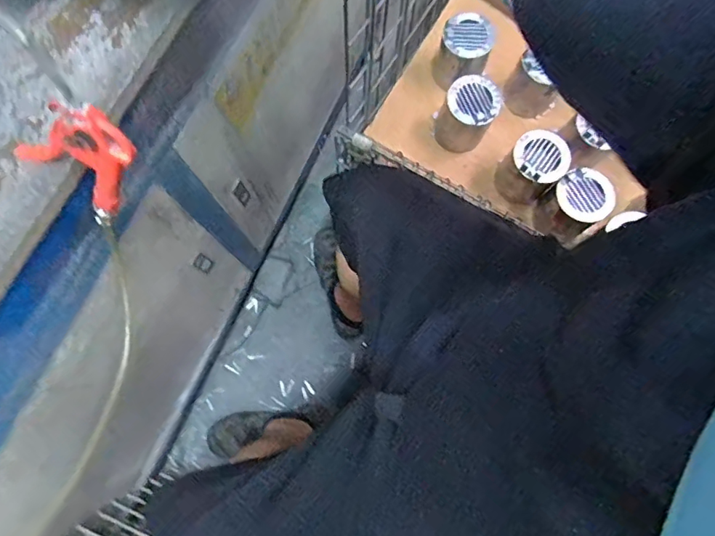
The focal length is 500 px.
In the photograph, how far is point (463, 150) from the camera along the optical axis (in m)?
0.892

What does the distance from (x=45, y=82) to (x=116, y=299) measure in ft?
0.851

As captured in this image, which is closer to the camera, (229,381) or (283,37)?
(283,37)

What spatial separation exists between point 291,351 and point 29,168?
85.4 centimetres

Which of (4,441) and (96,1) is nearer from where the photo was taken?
(96,1)

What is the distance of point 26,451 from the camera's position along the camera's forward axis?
567 mm

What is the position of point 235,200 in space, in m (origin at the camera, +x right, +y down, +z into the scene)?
(-0.205, -0.114, 0.830)

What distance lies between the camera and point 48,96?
426 millimetres

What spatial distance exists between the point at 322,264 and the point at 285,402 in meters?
0.333

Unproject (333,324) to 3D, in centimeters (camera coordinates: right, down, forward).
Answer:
(-5.7, 13.3, 120.4)

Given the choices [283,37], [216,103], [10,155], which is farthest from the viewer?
[283,37]

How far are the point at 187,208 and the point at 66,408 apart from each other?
28.6cm

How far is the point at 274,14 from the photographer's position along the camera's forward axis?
2.264 feet

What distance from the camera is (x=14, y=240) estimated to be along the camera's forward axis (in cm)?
39.3

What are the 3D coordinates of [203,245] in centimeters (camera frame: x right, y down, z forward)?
(-24.4, -3.7, 79.3)

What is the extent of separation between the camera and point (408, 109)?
0.971 meters

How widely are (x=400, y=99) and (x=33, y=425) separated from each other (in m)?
0.786

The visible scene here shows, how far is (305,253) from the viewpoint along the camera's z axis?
4.017 ft

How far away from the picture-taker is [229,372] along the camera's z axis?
1.188 m

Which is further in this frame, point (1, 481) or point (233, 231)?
point (233, 231)

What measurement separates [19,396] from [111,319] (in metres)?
0.126

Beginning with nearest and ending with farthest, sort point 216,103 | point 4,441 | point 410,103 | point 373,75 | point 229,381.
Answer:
point 4,441
point 216,103
point 373,75
point 410,103
point 229,381

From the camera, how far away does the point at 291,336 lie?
121.2 cm
